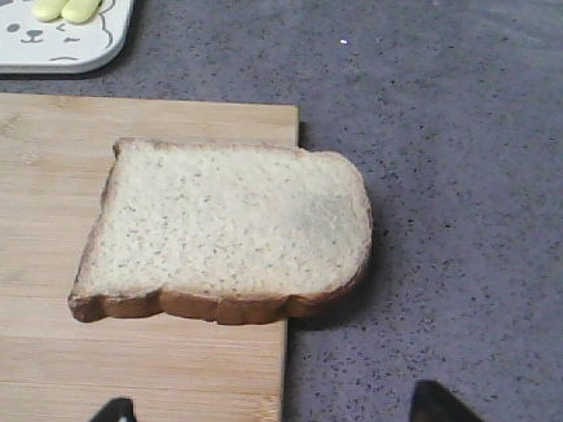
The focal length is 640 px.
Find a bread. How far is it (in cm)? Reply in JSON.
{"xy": [225, 233], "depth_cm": 31.2}
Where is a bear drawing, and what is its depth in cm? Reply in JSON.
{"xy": [7, 33], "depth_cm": 46.7}
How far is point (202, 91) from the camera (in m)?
0.43
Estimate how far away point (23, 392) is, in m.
0.28
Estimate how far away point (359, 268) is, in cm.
29.7
